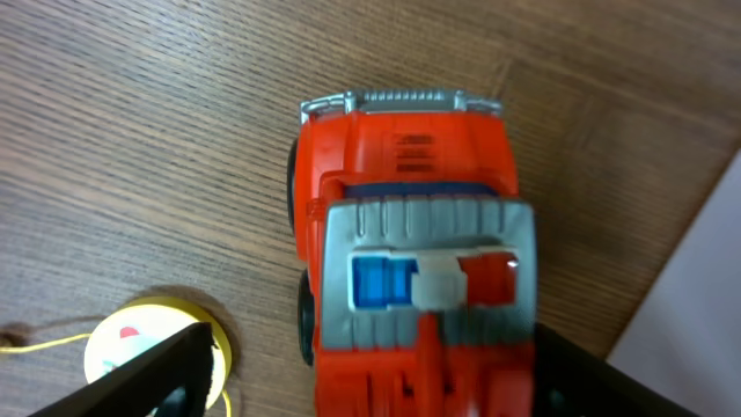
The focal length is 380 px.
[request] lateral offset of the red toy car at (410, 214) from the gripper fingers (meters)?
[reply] 0.008 right
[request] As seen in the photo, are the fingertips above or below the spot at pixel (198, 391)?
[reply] above
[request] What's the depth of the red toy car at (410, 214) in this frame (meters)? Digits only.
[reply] 0.067
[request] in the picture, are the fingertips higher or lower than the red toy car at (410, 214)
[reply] lower
